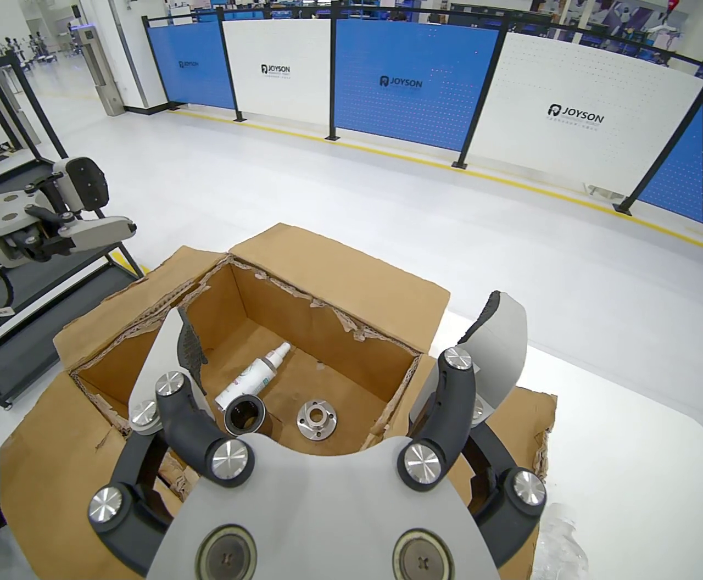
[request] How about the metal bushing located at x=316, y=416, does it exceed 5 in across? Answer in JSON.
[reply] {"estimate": false}
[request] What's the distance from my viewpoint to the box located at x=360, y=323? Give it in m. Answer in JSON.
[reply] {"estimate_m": 0.313}
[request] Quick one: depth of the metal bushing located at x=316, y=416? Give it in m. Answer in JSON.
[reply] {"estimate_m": 0.384}
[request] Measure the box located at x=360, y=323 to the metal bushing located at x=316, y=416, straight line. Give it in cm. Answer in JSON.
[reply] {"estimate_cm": 17.0}
